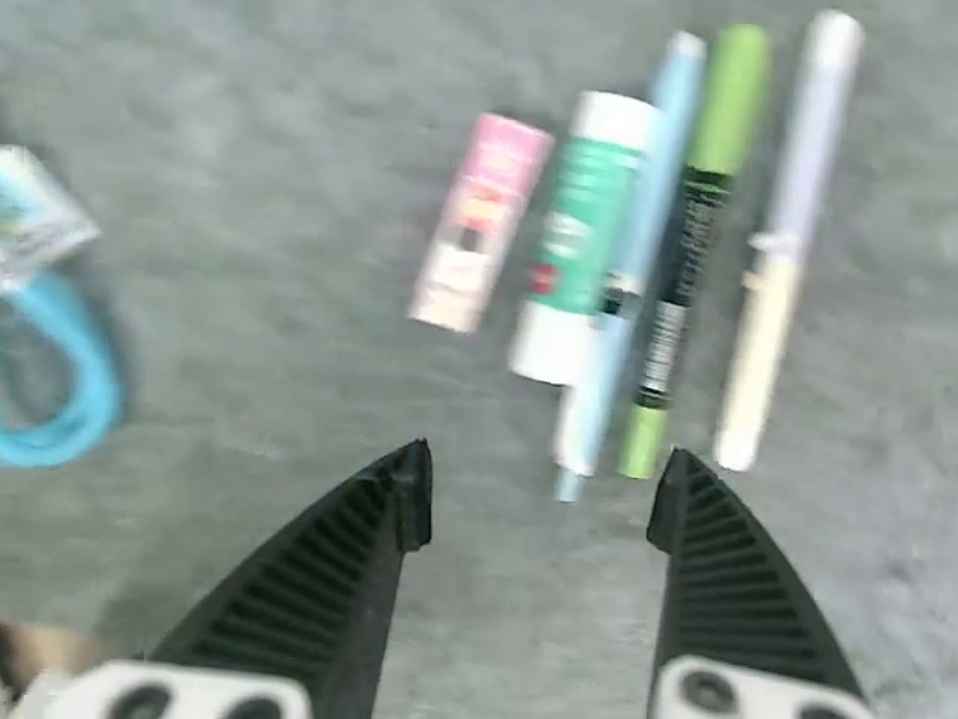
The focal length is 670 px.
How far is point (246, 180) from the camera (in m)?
0.19
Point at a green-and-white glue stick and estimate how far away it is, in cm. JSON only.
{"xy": [577, 231], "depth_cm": 19.1}
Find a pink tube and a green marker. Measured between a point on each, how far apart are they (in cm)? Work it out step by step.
Pink tube: at (479, 223), depth ≈ 18.8 cm
Green marker: at (696, 210), depth ≈ 20.6 cm
Difference across the image ≈ 6.6 cm
Depth difference = 20.6 − 18.8 = 1.8 cm
Distance = √(difference across the image² + depth difference²) = √(6.6² + 1.8²) = 6.8 cm
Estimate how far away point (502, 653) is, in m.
0.25
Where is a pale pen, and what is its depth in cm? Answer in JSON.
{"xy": [779, 241], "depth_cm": 21.1}
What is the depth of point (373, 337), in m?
0.21
